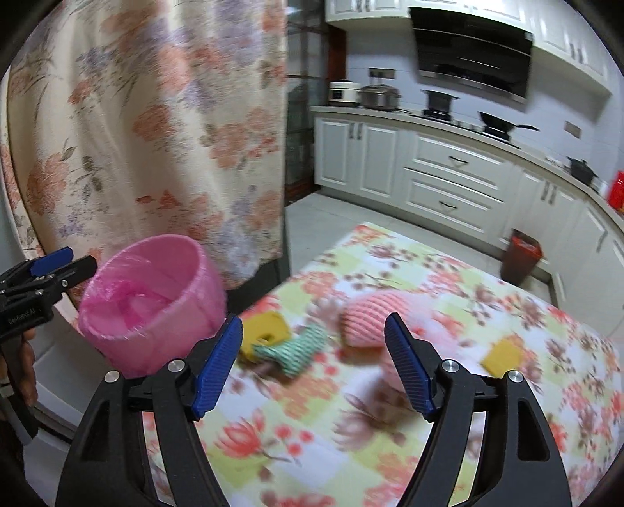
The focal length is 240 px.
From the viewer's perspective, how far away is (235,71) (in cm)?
38.9

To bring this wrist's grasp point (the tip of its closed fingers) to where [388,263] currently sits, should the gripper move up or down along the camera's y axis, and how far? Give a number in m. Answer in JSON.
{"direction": "up", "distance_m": 0.026}

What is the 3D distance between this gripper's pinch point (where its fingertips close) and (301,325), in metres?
0.208

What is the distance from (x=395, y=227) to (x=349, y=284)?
1408 millimetres

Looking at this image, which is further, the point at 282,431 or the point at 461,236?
the point at 461,236

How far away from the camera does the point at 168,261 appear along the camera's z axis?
16.10 inches

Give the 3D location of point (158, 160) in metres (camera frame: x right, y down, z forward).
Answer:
(-0.283, -0.178, 0.346)

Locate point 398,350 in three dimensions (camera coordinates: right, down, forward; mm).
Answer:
(35, 39, 90)

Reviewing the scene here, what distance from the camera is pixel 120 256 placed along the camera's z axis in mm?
345

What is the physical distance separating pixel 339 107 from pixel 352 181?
61.0cm

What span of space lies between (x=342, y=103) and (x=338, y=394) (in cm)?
195.0

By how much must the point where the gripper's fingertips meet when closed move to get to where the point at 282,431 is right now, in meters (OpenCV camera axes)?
(-0.035, 0.153, 0.082)

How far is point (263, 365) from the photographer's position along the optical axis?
0.279m

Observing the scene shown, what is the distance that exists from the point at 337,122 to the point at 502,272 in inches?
62.86

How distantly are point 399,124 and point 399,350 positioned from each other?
1.655 m

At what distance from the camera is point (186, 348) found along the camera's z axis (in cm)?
28.1

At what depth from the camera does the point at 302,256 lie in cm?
144.3

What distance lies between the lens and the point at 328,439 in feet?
0.666

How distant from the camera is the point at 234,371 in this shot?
0.269 meters

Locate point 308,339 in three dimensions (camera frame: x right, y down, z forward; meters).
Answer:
(-0.006, 0.094, 0.269)

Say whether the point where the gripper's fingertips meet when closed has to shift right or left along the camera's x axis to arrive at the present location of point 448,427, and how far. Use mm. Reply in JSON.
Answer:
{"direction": "right", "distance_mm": 35}

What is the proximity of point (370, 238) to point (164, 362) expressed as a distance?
43.7 centimetres

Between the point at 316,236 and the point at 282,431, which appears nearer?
the point at 282,431

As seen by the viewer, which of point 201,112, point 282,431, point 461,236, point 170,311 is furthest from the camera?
point 461,236

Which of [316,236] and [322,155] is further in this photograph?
[322,155]

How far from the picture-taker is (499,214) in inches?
47.54

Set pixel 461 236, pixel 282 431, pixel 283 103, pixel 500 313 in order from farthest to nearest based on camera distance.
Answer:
1. pixel 461 236
2. pixel 283 103
3. pixel 500 313
4. pixel 282 431
